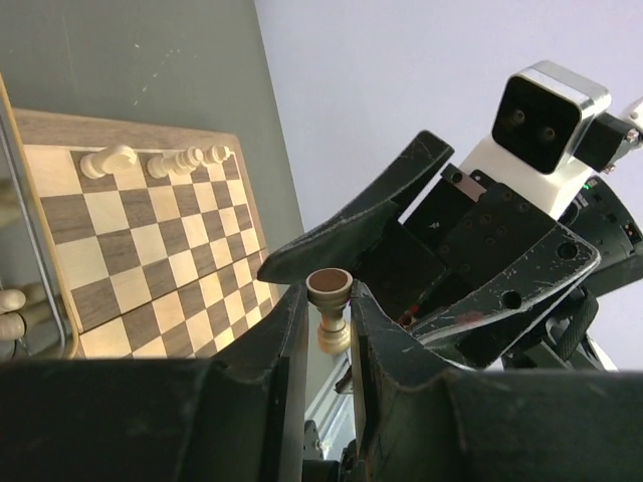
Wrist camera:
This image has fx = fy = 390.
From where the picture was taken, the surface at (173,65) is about 42.5 cm away.
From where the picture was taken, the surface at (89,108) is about 31.3 cm away.
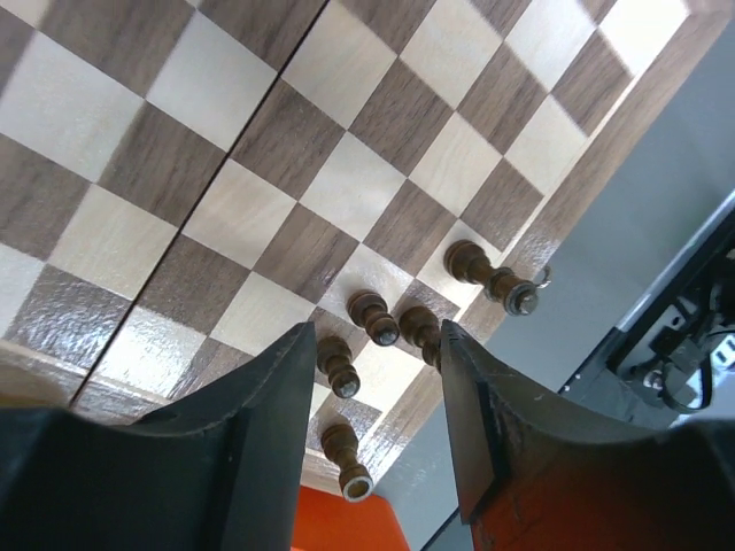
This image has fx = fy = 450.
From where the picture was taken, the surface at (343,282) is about 18.0 cm away.
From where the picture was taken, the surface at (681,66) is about 19.6 cm away.
